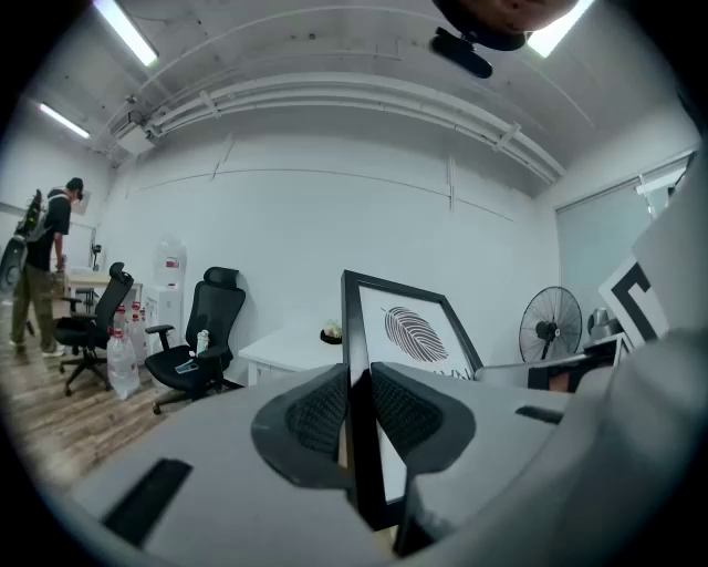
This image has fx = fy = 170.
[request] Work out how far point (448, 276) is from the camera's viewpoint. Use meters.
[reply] 1.366 meters
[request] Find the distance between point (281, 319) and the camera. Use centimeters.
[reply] 132.1 centimeters
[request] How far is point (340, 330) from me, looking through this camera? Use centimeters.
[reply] 124.7 centimeters
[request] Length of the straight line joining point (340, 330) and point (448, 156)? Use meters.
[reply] 2.098 meters
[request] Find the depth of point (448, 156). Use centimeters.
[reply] 144.2 centimeters
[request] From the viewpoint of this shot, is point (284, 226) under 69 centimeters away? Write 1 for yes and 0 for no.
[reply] 0
